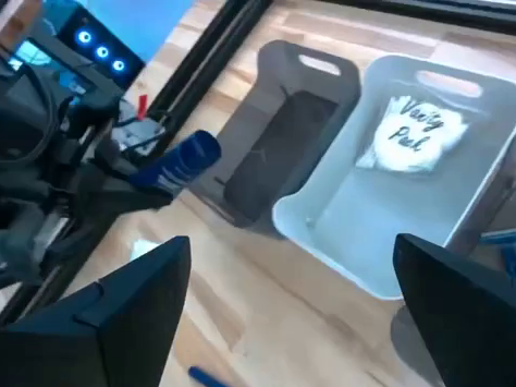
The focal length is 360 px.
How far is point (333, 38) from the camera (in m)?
0.472
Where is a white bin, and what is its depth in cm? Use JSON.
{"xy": [432, 207], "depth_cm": 33.4}
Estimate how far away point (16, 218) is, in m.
0.239
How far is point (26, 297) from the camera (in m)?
0.540
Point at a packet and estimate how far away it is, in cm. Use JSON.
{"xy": [405, 135], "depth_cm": 33.5}
